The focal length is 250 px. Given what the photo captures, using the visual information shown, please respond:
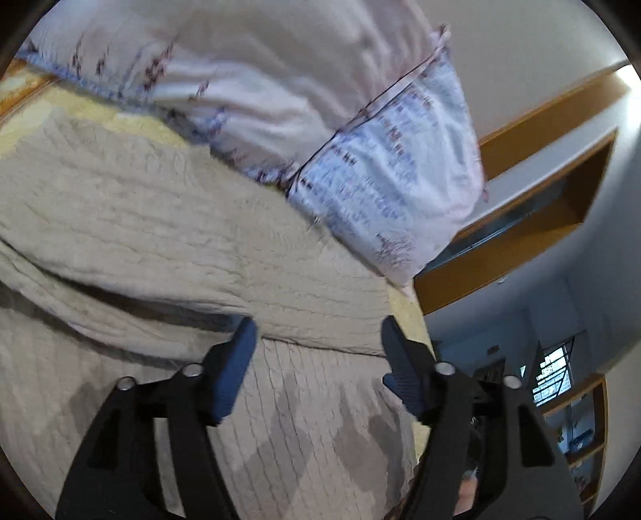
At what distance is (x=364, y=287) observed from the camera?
1.258ft

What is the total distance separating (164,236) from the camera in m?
0.154

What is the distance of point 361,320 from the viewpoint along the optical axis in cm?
33.6

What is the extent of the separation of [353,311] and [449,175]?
0.305 metres

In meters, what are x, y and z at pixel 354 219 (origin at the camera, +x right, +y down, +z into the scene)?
(0.053, -0.063, 0.360)

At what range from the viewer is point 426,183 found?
37.1 centimetres

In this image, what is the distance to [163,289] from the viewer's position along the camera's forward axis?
0.136 meters

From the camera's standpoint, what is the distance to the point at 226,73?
0.177m

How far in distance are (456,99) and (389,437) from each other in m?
0.542

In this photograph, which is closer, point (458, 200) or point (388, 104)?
point (388, 104)

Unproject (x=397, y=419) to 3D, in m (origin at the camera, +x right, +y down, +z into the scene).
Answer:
(0.111, 0.225, 0.285)

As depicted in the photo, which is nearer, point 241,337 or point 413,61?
point 241,337

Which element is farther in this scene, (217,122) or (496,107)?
(496,107)

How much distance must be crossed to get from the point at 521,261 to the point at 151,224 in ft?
6.278

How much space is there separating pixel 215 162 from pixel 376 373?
329 mm

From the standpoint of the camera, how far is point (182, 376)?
6.9 centimetres

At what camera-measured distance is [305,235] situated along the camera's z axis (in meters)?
0.323
